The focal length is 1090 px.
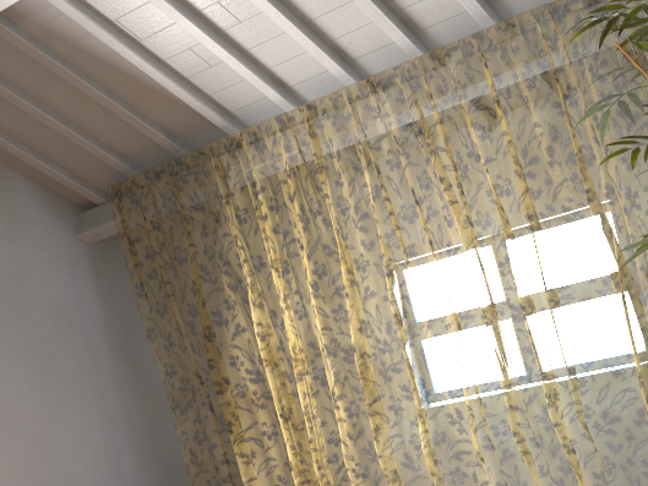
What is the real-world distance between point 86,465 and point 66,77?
2517 millimetres

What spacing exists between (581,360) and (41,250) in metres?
8.01

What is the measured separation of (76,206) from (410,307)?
8031mm

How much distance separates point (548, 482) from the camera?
523 inches

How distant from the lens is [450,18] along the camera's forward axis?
5.84 meters

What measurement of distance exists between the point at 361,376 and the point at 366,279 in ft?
26.6

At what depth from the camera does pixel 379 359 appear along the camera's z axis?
15.1 meters

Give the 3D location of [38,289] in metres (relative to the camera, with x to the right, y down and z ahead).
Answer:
(-1.87, 0.30, 6.99)

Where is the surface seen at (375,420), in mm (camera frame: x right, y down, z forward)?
(1059, 3683, 22552)

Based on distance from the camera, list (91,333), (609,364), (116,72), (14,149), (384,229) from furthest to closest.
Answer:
(384,229), (609,364), (91,333), (14,149), (116,72)

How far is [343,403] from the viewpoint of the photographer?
15432 millimetres

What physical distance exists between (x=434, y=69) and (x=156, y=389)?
25.2ft

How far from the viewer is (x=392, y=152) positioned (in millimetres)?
14968

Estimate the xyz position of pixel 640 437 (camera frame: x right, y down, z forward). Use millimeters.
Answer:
(3608, 2239, 12724)

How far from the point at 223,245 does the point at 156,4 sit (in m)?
11.4

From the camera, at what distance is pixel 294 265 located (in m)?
16.2

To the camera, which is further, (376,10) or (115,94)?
(115,94)

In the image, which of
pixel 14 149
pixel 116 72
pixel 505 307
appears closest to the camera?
pixel 116 72

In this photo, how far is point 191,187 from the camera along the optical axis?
1682cm

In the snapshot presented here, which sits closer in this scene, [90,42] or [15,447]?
[90,42]

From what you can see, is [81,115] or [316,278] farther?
[316,278]

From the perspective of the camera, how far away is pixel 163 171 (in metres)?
16.5

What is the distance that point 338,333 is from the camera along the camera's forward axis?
15601mm
